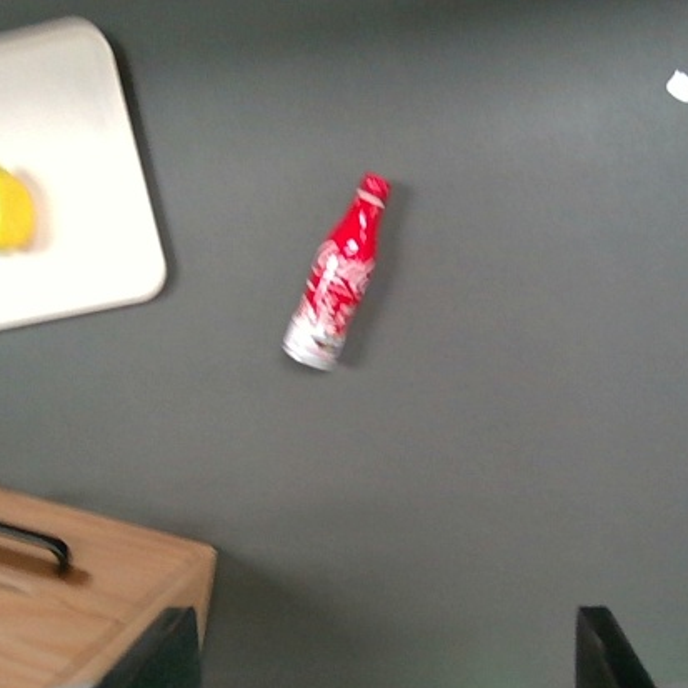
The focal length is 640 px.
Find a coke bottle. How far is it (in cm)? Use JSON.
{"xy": [339, 274], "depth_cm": 59.6}
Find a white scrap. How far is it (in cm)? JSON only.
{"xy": [683, 87], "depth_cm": 59.8}
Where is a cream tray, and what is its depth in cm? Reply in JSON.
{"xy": [64, 165], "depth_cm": 64.9}
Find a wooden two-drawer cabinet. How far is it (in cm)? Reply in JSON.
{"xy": [30, 615], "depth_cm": 52.1}
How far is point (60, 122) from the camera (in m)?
0.642
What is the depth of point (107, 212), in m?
0.656
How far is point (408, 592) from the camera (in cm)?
71.0
